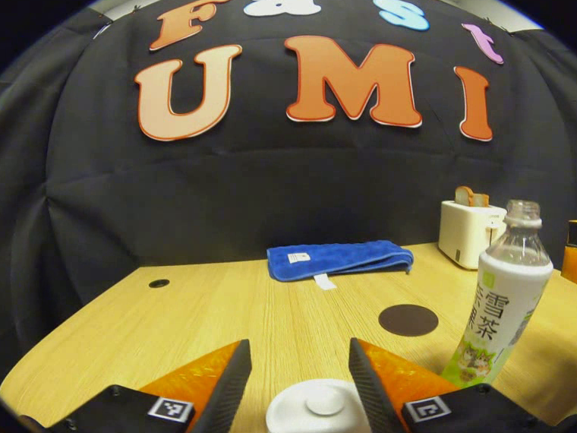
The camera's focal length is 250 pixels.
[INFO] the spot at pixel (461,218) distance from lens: 50.0cm
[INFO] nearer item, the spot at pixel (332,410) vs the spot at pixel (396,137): The spot at pixel (332,410)
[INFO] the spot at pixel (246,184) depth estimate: 64.4cm
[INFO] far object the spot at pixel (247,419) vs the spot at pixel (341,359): The spot at pixel (341,359)
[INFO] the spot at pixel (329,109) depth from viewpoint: 59.3cm
